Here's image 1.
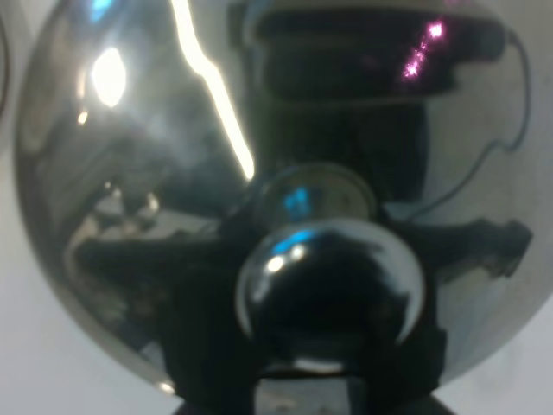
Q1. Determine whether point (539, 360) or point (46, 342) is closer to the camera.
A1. The nearer one is point (46, 342).

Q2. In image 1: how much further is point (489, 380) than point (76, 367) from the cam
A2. Around 3.0 inches deeper.

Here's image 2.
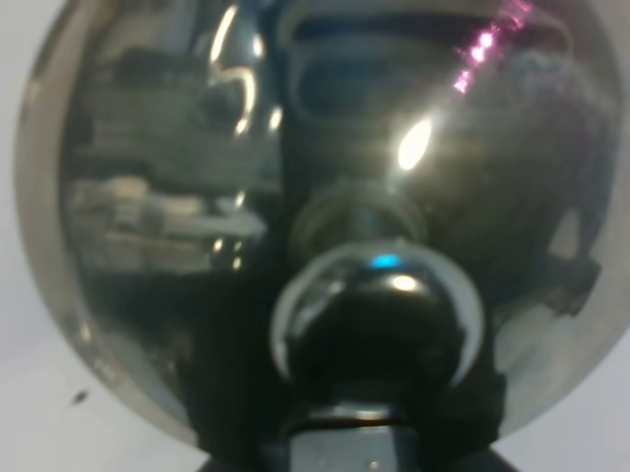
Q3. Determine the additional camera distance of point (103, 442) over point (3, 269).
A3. Approximately 2.3 inches.

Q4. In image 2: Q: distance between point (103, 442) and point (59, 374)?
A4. About 1.7 inches, straight-line.

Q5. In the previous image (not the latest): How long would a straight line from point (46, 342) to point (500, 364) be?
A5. Around 8.6 inches.

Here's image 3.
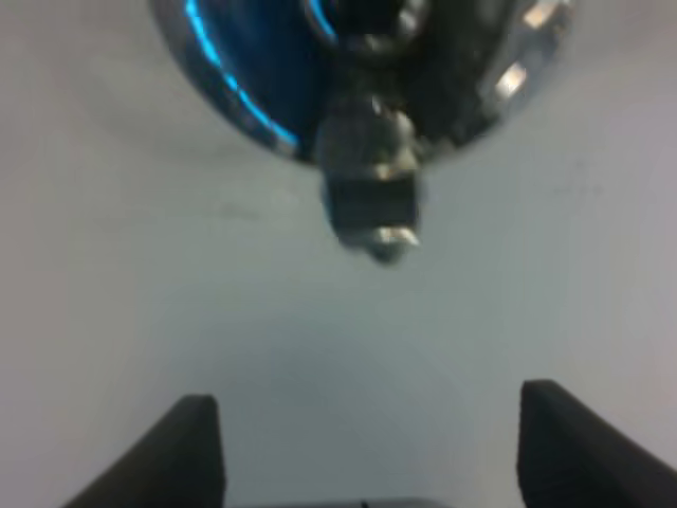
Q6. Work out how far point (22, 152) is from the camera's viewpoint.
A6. About 8.7 inches.

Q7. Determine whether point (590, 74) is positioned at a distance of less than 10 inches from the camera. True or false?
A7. true

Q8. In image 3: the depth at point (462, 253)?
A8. Roughly 9.2 inches.

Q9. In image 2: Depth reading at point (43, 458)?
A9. Around 8.6 inches.

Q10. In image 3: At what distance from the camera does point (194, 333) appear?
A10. Point (194, 333) sits about 9.7 inches away.

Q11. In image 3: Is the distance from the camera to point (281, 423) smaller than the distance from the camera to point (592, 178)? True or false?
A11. false

